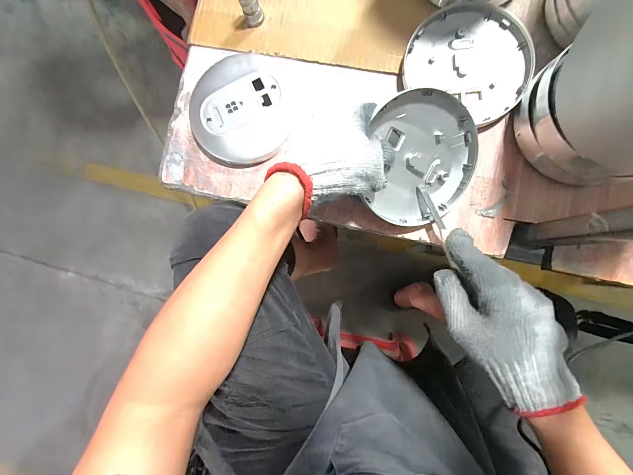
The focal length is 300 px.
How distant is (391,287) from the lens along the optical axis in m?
1.019

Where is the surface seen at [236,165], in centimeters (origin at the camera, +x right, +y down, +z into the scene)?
(-10.0, -9.0, 37.7)

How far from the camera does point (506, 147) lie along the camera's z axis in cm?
35.0

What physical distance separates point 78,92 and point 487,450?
5.020 ft

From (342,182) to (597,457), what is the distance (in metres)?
0.308

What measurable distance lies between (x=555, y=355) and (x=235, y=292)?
28.2cm

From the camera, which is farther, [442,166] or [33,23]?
[33,23]

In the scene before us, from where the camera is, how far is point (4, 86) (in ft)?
3.627

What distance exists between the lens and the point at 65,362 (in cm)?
130.7

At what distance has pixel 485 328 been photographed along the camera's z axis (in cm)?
27.0

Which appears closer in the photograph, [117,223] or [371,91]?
[371,91]

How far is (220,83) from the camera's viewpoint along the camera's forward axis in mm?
364

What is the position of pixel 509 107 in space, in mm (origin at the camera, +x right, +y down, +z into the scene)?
(217, -146, 340)

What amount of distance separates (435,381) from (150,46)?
1424mm

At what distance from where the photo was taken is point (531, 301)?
0.260 meters

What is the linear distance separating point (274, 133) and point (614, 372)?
48.62 inches

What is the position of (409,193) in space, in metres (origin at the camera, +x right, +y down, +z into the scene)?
(0.105, -0.049, 0.341)

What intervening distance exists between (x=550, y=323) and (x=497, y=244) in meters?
0.104

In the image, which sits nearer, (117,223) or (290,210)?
(290,210)

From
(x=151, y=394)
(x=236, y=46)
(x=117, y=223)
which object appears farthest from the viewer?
(x=117, y=223)

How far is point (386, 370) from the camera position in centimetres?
44.9

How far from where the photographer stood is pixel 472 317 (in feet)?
0.928

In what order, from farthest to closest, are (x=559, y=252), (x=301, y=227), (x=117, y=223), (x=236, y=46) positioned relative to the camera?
(x=117, y=223) > (x=301, y=227) > (x=236, y=46) > (x=559, y=252)
